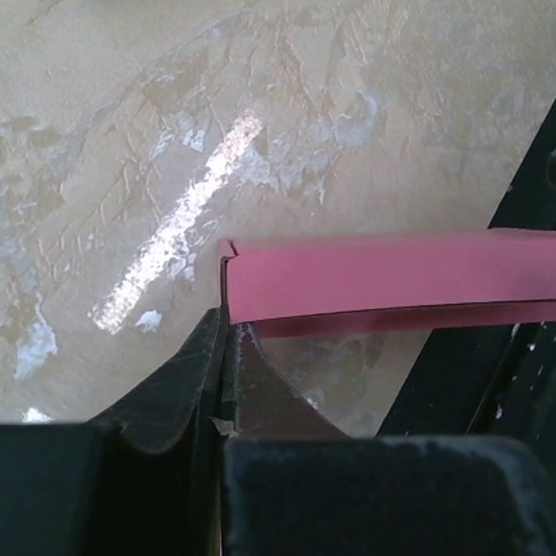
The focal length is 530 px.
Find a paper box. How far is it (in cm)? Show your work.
Location: (425, 275)
Opposite edges: (446, 233), (450, 326)
Span in the image = sqrt((450 - 446)^2 + (326 - 233)^2) = 93 px
Physical span: about 2.9 cm
Depth = focal length * physical span / span in the image = 530 * 2.9 / 93 = 16.5 cm
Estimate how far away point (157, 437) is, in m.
0.067
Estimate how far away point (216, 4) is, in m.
0.261
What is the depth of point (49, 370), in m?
0.215
